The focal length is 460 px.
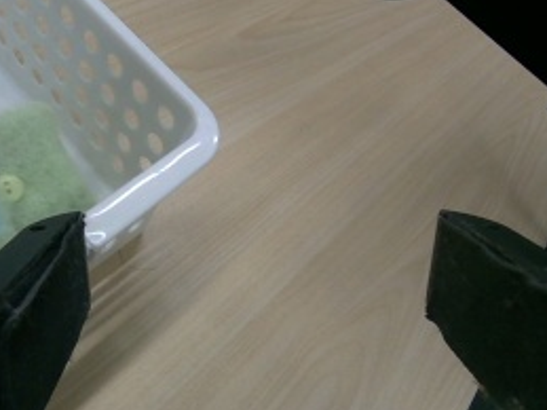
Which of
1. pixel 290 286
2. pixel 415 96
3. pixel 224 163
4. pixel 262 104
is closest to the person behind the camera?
pixel 290 286

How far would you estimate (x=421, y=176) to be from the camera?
329 mm

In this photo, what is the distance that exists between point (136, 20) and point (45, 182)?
0.546 feet

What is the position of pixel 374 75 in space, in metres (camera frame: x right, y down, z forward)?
(0.079, -0.102, 0.371)

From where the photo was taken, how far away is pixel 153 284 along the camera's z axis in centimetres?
20.7

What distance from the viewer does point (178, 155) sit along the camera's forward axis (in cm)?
14.6

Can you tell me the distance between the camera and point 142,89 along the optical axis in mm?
168

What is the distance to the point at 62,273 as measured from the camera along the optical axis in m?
0.078

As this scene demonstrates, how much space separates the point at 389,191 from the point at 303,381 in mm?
143

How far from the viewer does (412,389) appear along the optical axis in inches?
9.42

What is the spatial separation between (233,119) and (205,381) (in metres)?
0.156

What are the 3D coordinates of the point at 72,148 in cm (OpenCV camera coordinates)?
(-10.1, -2.8, 22.0)

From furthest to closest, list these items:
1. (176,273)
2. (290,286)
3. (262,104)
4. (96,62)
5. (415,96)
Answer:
(415,96) > (262,104) > (290,286) > (176,273) > (96,62)

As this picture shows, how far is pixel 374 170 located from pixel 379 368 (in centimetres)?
13.0

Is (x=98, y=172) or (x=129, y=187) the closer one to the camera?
(x=129, y=187)

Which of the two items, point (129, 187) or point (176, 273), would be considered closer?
point (129, 187)

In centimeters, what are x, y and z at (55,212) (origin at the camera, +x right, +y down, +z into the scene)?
(-8.5, 0.3, 17.1)

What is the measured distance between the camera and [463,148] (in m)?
0.366

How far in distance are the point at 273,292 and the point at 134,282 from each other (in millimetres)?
70

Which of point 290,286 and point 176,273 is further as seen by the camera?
point 290,286

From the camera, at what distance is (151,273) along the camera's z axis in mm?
210

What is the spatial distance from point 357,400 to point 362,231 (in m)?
0.096

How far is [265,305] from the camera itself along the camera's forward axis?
8.95 inches
